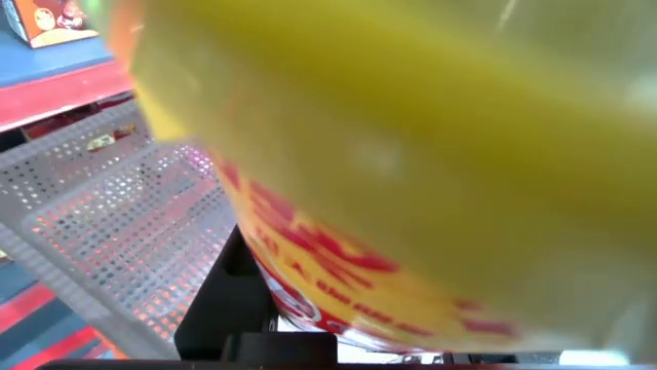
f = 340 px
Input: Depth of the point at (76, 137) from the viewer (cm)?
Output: About 41 cm from the camera.
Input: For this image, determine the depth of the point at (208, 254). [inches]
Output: 18 in from the camera.
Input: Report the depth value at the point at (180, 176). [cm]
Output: Approximately 51 cm.
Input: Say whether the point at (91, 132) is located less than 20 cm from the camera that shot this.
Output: no
